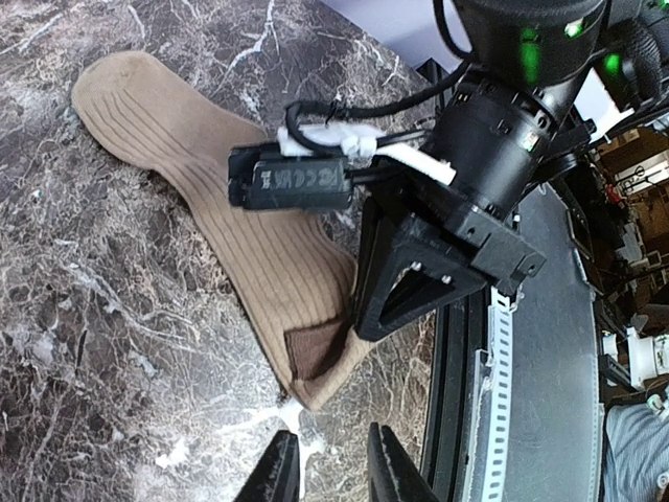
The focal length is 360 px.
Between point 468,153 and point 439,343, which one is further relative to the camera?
point 439,343

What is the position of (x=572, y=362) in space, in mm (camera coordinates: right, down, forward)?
(367, 164, 430)

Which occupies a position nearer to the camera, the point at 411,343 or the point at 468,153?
the point at 468,153

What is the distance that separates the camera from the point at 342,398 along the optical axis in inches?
8.10

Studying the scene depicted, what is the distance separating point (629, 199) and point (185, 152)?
4084 millimetres

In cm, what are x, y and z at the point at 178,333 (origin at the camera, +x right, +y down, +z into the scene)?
(-7.3, 4.0, 16.5)

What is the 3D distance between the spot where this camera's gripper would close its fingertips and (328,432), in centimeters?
11.4

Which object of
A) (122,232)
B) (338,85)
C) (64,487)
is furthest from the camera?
(338,85)

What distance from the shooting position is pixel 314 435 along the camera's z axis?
0.615 feet

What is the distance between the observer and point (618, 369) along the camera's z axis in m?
0.543

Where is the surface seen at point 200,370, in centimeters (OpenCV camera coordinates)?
(-6.3, 5.9, 16.6)

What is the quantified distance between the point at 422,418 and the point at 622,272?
352.4 cm

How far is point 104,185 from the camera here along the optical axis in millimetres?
164

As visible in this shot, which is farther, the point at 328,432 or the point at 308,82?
the point at 308,82

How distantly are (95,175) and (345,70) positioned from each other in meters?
0.255

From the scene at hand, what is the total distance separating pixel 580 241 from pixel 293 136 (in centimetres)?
72.5

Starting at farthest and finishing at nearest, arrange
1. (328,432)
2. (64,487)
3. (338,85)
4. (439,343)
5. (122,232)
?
(338,85) > (439,343) > (328,432) > (122,232) > (64,487)

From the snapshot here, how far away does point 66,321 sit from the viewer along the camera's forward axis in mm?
134

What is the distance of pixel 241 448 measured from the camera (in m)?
0.163

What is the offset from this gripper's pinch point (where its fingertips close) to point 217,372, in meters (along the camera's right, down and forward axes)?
(-0.057, 0.007, 0.078)

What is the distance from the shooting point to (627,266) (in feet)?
8.209

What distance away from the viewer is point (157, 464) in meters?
0.136

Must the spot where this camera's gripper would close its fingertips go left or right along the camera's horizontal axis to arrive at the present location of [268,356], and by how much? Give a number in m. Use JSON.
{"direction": "left", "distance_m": 0.034}

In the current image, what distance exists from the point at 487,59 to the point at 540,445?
1.328ft

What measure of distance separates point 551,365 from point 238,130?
1.451 feet

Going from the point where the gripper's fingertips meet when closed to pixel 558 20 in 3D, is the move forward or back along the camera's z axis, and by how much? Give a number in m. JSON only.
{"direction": "back", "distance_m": 0.019}

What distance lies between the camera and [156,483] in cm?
13.2
